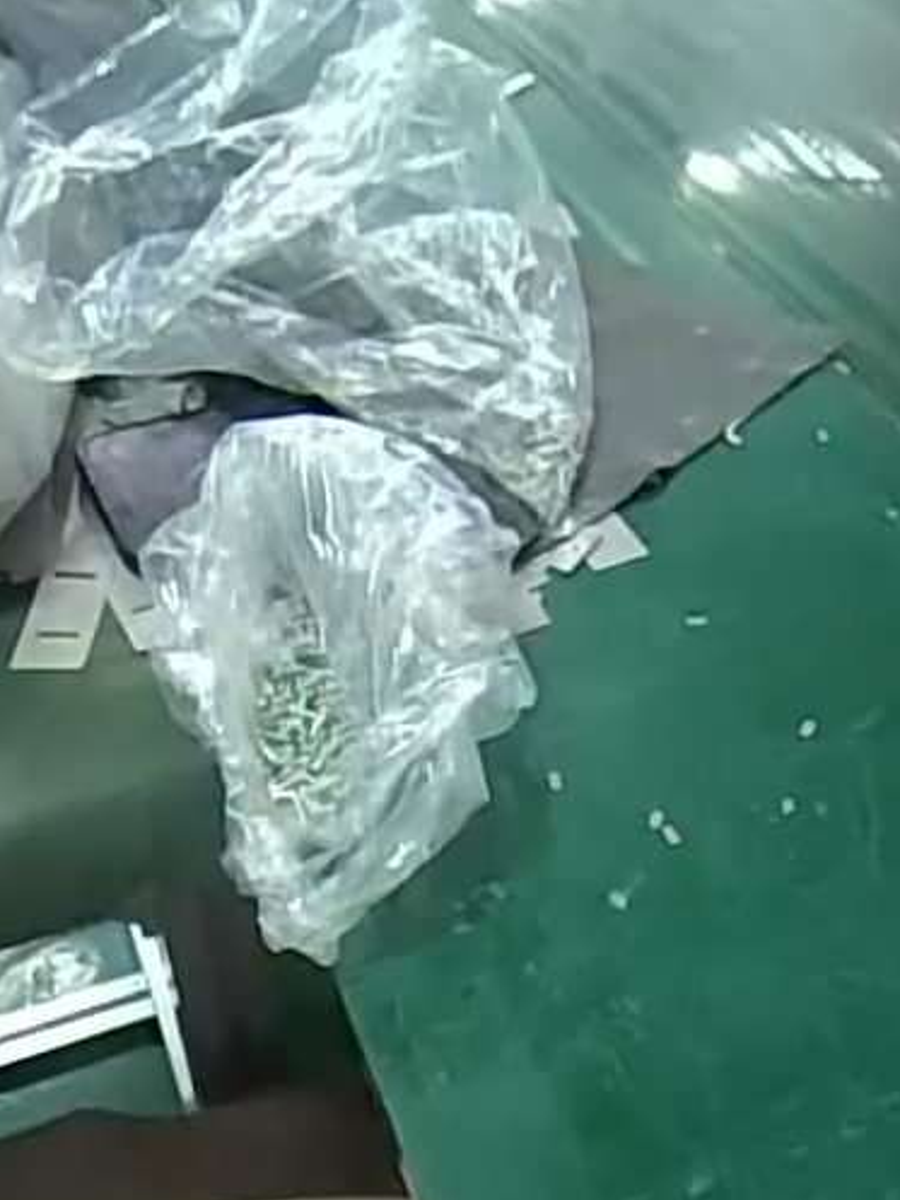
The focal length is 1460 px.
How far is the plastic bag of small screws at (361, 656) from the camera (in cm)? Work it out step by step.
Edges: (316, 412), (320, 967)
Real size ≈ 16.7 cm
Apparent size = √((320 - 316)² + (967 - 412)²) = 555 px
Distance from the camera = focal length · real size / apparent size = 1460 · 16.7 / 555 = 43.9 cm
